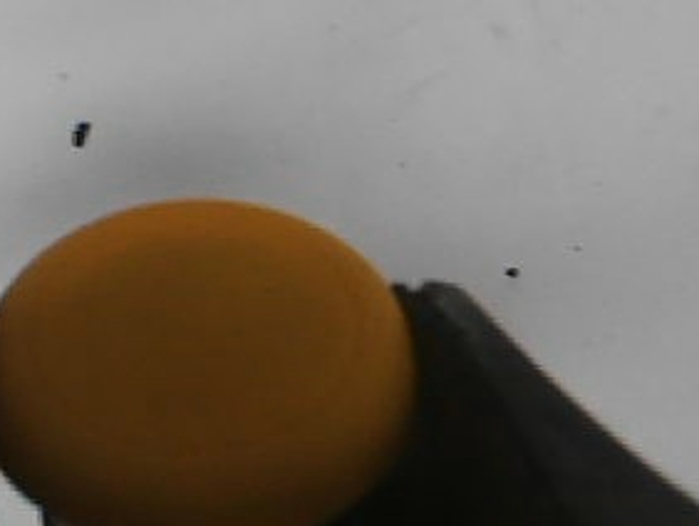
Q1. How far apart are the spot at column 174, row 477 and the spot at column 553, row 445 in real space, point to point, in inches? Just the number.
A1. 1.1

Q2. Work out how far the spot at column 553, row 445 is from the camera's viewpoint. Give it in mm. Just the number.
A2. 92

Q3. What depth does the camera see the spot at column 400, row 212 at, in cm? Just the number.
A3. 28.7

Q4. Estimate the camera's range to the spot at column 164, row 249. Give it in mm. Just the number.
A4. 108

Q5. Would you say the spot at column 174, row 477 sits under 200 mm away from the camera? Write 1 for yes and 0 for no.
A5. 1

